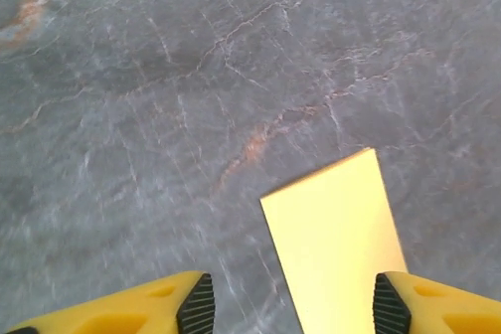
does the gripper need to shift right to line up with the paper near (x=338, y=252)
Yes.
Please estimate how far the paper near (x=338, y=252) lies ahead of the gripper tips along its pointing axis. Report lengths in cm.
Approx. 11.3 cm.
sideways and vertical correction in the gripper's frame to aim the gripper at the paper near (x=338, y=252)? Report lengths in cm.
Right 2.7 cm, then down 8.8 cm.
